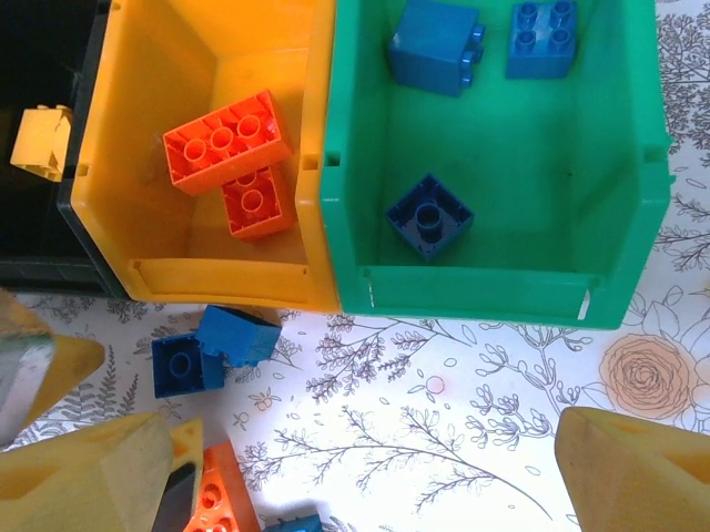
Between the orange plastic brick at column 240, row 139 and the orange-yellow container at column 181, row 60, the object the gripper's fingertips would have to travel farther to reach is the orange-yellow container.
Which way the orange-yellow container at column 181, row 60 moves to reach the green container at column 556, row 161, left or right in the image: right.
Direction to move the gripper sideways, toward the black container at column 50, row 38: left.
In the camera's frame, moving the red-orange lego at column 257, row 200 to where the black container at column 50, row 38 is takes 5.8 inches left, 4.5 inches up and 1.7 inches forward.
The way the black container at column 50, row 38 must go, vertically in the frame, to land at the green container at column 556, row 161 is down.
